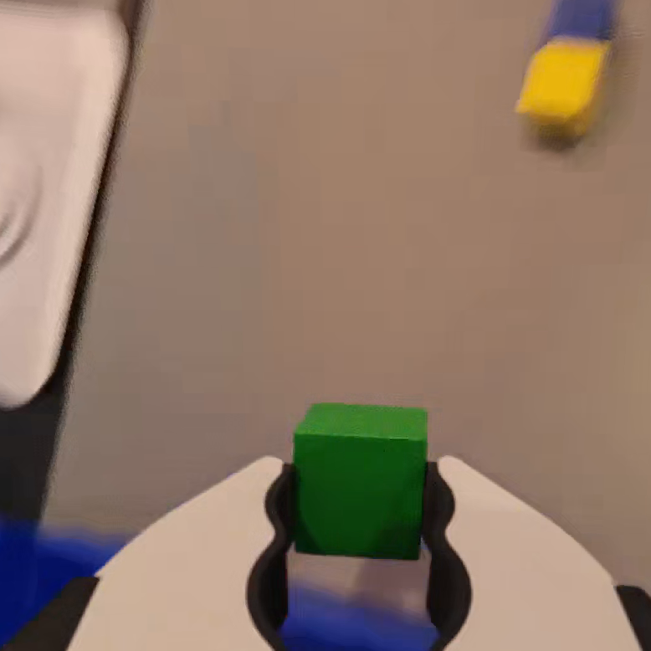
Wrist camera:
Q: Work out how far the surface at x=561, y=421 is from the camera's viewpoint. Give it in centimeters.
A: 30.6 centimeters
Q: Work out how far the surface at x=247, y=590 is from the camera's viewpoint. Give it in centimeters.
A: 8.6 centimeters
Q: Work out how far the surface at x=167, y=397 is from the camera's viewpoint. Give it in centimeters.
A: 39.7 centimeters
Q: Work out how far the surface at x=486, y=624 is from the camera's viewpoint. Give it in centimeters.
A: 7.9 centimeters
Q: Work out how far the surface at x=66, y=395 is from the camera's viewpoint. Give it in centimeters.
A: 42.8 centimeters
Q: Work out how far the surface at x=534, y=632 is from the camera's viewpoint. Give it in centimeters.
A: 7.7 centimeters
